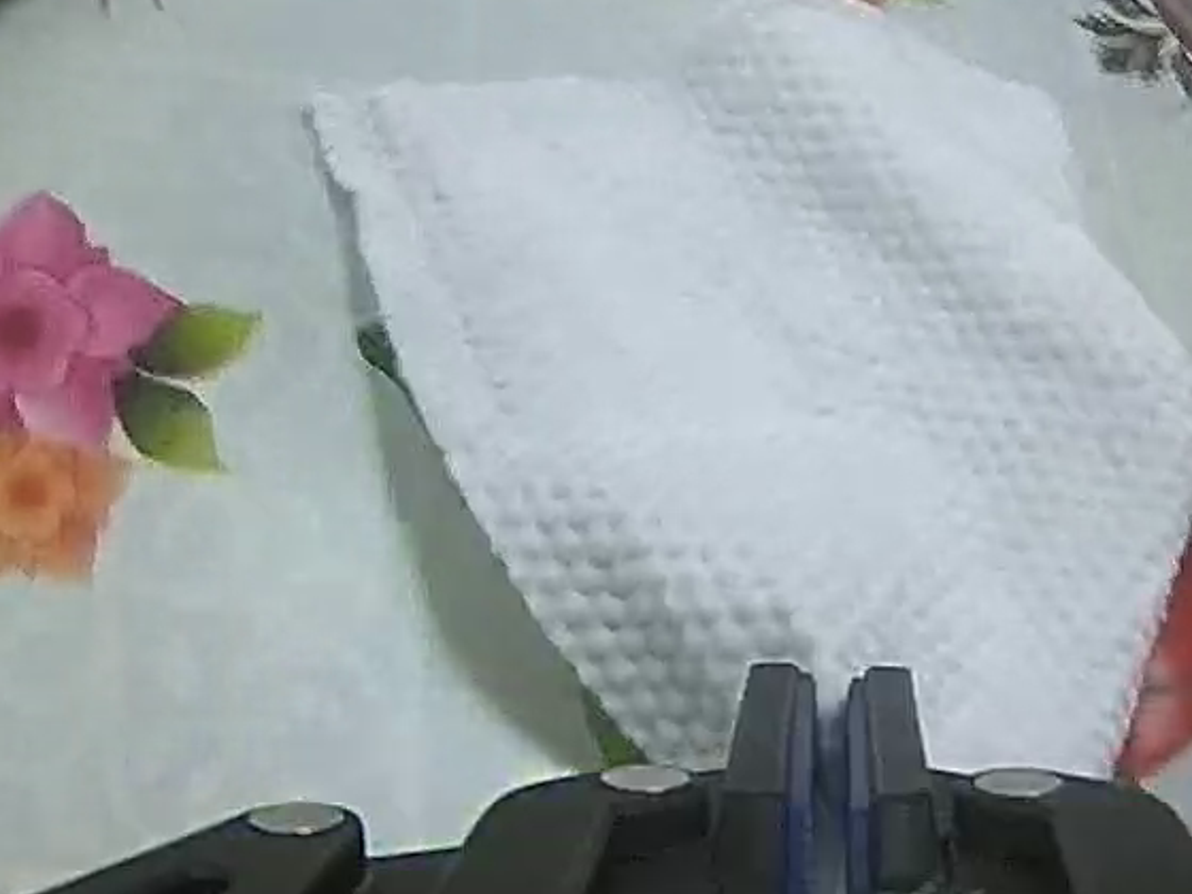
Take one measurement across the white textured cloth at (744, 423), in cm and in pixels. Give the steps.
True span ≈ 9.5 cm
Edge pixels: (477, 521), (1127, 284)
Span in the image = √((1127 − 477)² + (521 − 284)²) = 692 px
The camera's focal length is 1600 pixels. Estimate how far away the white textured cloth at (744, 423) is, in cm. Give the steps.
Depth = focal length × true span / span in the image = 1600 × 9.5 / 692 = 22.0 cm
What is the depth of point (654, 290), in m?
0.212
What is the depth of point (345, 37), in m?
0.249
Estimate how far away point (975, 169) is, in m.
0.233
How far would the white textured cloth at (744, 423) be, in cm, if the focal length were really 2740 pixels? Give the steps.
Depth = focal length × true span / span in the image = 2740 × 9.5 / 692 = 37.6 cm
